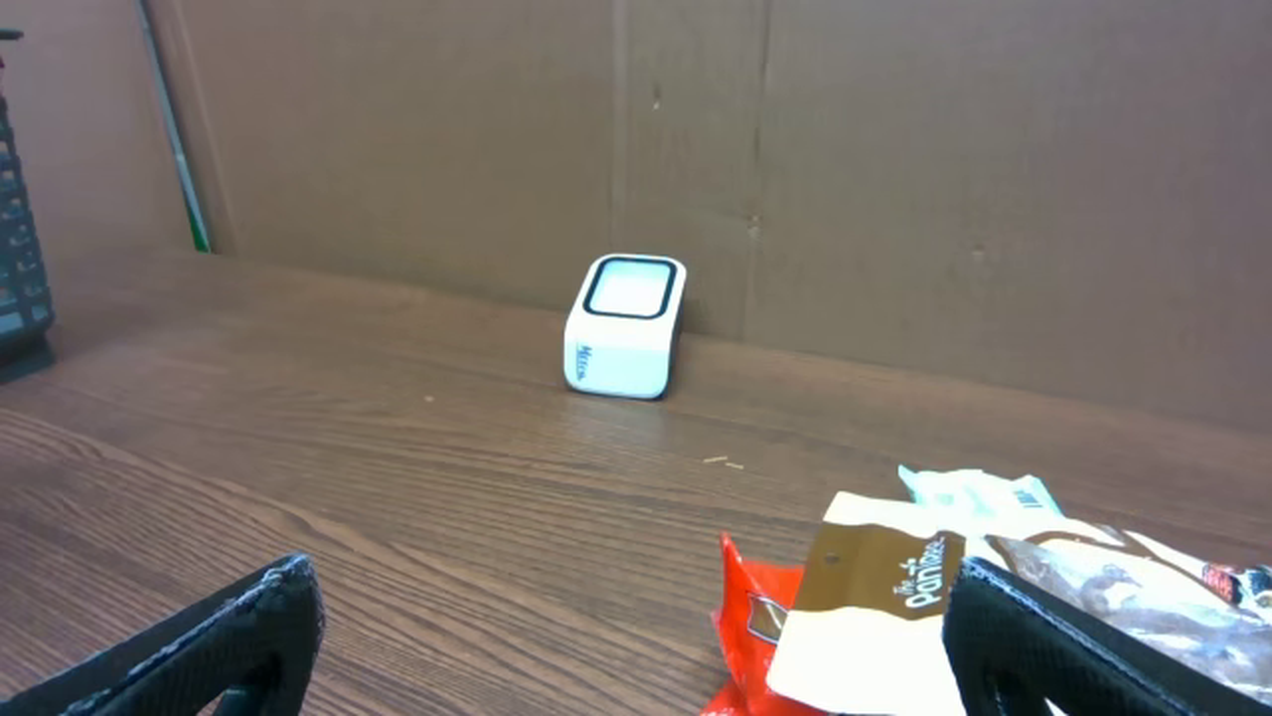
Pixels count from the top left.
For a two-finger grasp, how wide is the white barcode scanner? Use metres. 0.09
